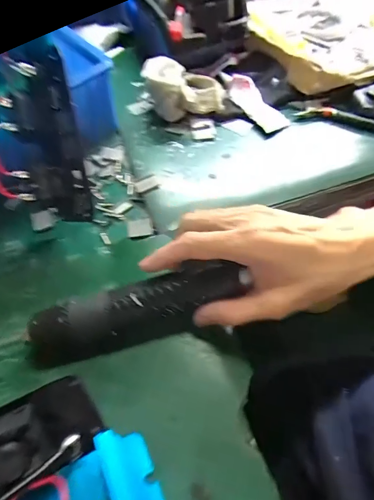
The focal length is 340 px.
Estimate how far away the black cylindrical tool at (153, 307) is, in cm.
25.3
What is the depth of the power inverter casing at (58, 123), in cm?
28.3
